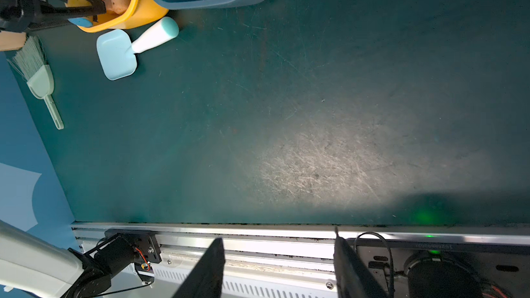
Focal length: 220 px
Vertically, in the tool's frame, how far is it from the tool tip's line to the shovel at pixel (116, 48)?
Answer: 4.1 cm up
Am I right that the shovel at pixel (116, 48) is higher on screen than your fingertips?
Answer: Yes
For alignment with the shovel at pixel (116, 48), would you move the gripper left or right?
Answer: Left
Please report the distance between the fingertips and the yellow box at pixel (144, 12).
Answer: 31.1 cm
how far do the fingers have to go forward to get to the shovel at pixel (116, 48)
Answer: 32.5 cm
